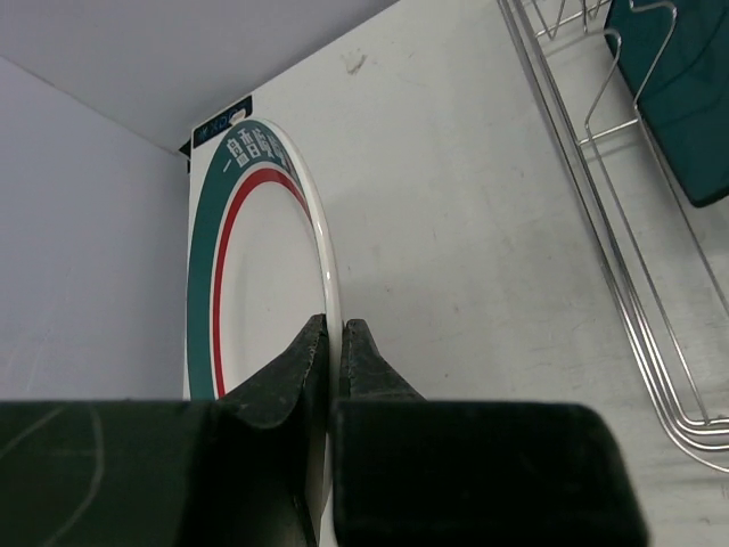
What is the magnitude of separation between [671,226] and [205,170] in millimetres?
515

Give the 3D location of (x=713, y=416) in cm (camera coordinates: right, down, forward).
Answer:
(20.7, 8.0, 25.6)

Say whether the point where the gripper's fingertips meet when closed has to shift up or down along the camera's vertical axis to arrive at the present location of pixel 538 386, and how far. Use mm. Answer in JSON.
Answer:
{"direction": "down", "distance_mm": 59}

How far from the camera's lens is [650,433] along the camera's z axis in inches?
10.61

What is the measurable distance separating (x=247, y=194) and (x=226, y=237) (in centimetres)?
3.9

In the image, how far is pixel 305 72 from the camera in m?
0.535

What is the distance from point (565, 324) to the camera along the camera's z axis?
0.312 meters

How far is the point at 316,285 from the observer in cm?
19.3

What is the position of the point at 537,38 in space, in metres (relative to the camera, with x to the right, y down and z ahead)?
(0.157, -0.208, 0.383)

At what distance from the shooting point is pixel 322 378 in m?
0.106

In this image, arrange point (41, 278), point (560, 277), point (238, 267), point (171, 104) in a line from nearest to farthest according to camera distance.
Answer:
point (238, 267) < point (560, 277) < point (41, 278) < point (171, 104)

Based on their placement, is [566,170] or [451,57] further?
[451,57]

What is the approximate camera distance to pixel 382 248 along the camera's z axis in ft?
1.342

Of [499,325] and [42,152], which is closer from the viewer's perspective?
[499,325]

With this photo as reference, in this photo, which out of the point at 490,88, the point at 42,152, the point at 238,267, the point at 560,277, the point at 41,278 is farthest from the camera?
the point at 42,152

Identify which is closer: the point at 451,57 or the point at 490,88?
the point at 490,88

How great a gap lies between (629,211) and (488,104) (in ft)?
0.505

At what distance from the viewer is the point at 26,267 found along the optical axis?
44.6 cm

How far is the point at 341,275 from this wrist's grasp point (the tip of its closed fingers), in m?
0.276

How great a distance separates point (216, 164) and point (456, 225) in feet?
0.690

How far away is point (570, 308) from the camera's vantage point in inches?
12.34

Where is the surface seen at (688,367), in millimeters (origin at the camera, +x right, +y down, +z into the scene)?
(202, 54, 269)

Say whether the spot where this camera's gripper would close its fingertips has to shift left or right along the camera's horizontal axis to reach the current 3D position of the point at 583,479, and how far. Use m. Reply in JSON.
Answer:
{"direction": "right", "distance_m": 0.021}

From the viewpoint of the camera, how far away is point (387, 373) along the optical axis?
95 mm

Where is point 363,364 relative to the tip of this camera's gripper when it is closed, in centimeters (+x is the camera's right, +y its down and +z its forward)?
(0.7, 0.3, -4.9)

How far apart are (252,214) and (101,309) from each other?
1.173 ft

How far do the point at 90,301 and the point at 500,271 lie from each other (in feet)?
1.422
